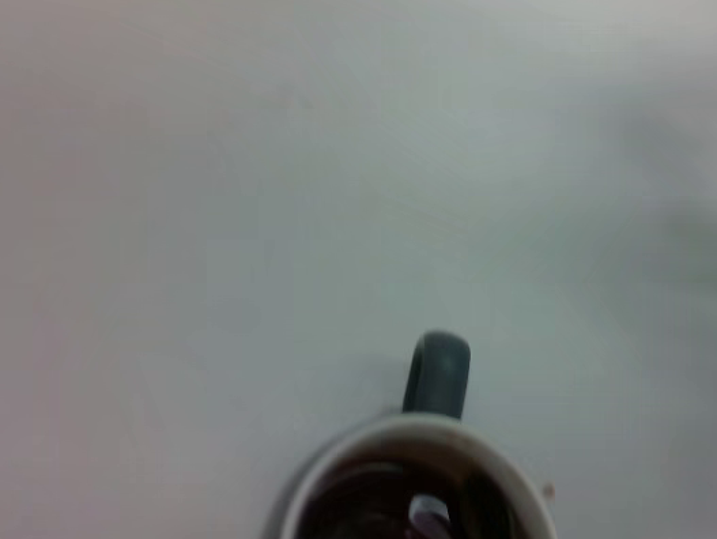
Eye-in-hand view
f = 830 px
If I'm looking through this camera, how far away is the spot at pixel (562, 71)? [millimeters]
~392 millimeters

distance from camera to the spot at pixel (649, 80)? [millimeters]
~395 millimeters

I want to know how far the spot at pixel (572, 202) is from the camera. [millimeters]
~368 millimeters

